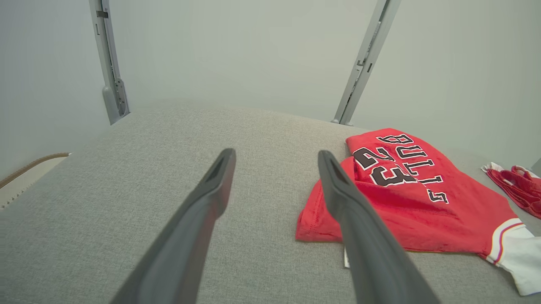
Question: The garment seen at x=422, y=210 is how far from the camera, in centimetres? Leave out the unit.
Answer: 30.7

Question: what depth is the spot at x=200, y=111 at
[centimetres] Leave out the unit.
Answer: 48.3

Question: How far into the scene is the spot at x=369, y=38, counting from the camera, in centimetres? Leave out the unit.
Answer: 75.5

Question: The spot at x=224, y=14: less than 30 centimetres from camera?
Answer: No

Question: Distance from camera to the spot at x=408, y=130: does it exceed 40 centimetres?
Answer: Yes

